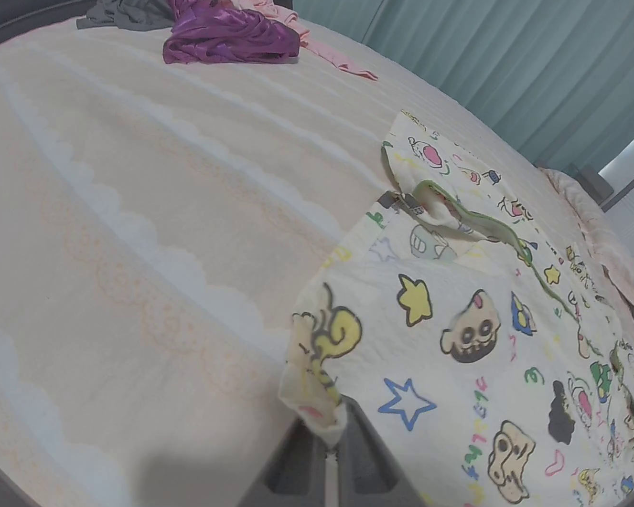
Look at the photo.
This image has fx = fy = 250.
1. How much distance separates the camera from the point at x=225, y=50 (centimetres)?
24.5 centimetres.
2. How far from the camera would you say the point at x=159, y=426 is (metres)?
0.061 metres.
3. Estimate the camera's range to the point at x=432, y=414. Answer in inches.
3.5 inches.
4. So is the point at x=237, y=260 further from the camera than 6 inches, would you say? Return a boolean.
False
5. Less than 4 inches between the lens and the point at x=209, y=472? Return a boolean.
True
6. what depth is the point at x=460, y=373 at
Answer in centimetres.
10.6 centimetres.
